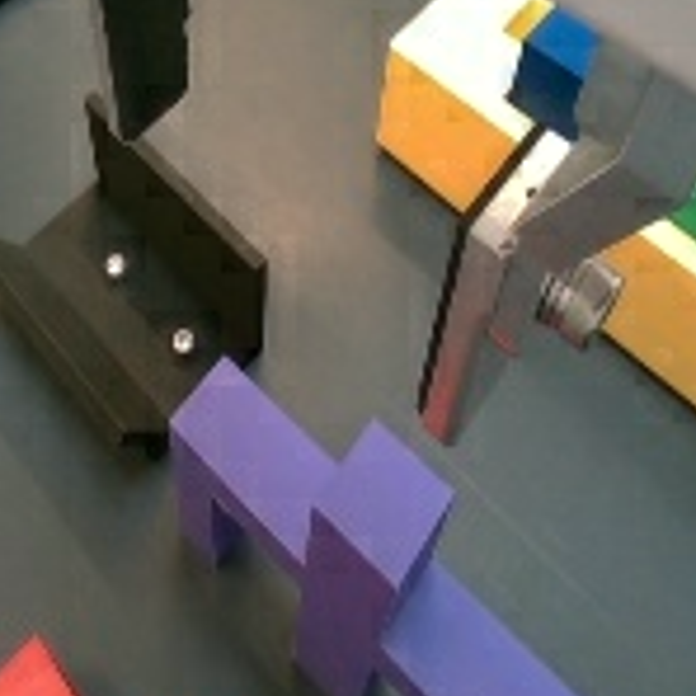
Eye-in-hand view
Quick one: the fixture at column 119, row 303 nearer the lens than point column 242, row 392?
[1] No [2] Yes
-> [1] No
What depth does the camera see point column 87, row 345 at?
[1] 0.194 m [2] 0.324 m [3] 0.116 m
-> [2] 0.324 m
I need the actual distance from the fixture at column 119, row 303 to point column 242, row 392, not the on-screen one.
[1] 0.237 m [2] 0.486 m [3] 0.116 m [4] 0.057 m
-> [3] 0.116 m
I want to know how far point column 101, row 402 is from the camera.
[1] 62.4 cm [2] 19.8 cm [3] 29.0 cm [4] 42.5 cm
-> [3] 29.0 cm
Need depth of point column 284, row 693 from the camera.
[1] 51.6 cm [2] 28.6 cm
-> [2] 28.6 cm
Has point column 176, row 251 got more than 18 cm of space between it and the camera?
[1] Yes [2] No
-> [1] Yes
